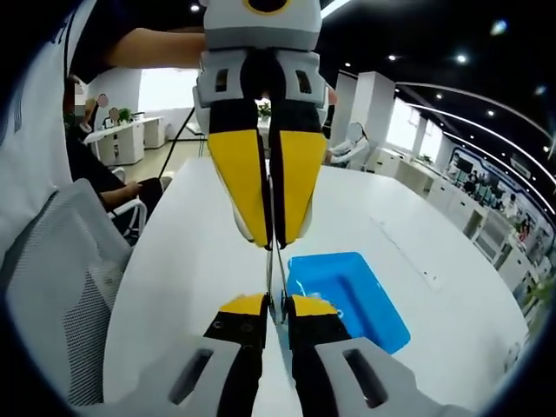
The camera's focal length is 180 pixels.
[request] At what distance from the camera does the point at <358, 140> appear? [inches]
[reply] 80.4 inches
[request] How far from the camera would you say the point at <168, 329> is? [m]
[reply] 0.161 meters
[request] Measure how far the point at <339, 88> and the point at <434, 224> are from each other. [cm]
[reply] 456.9 centimeters
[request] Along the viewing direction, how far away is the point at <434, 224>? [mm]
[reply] 547 millimeters
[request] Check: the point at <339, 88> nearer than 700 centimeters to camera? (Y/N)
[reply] Y
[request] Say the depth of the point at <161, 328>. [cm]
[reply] 15.7 centimeters
